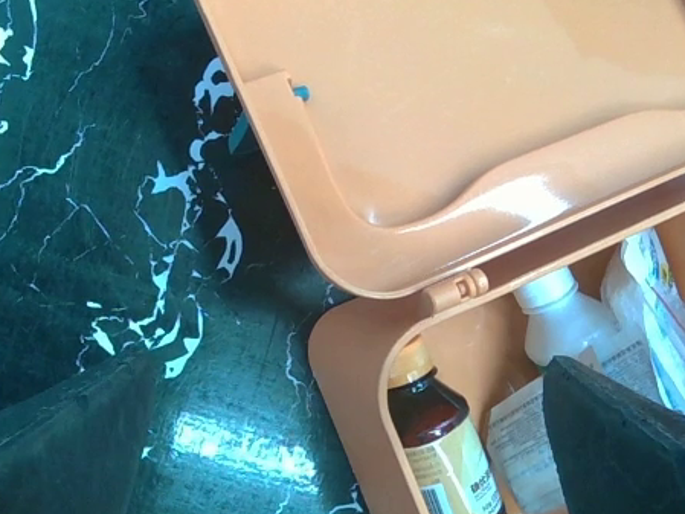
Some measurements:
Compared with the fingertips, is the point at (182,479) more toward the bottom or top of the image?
Bottom
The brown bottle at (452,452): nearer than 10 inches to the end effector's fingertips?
Yes
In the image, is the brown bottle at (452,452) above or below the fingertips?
Below
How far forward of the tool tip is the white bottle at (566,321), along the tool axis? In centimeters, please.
About 11 centimeters
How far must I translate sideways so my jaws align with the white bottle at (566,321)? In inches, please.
4 inches to the right
